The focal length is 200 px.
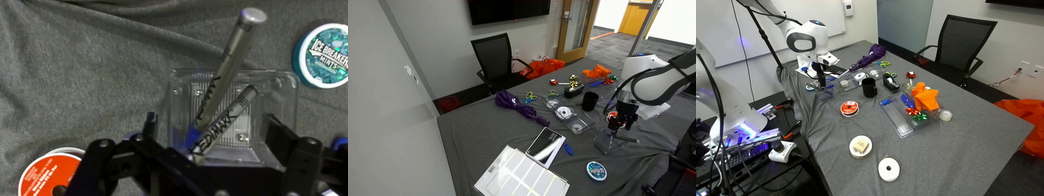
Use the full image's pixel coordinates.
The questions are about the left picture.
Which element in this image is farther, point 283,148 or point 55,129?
point 55,129

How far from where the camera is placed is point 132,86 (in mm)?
256

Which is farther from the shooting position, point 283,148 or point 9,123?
point 9,123

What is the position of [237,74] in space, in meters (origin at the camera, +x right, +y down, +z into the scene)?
(0.082, -0.031, 0.258)

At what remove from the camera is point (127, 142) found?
0.385 ft

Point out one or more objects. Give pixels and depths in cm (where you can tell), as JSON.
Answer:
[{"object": "blue cap", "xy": [193, 137]}, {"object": "clear square container", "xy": [288, 82]}, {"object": "ribbon spool", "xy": [46, 174], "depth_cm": 24.9}, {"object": "mint tin", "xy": [326, 55], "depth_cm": 24.5}]

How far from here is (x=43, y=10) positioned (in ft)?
0.784

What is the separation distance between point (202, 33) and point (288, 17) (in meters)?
0.111

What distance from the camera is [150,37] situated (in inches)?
9.79

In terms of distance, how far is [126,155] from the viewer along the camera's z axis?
4.36 inches

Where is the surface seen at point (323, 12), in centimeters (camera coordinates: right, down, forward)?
(19.1, -11.1, 25.5)

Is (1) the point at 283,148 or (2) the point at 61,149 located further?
(2) the point at 61,149

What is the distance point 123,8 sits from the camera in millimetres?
239

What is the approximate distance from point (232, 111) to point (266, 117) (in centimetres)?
3.1

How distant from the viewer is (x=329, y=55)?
0.245 m

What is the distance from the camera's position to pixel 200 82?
10.04 inches

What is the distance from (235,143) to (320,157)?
169 millimetres

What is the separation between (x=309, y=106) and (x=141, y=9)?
0.834ft
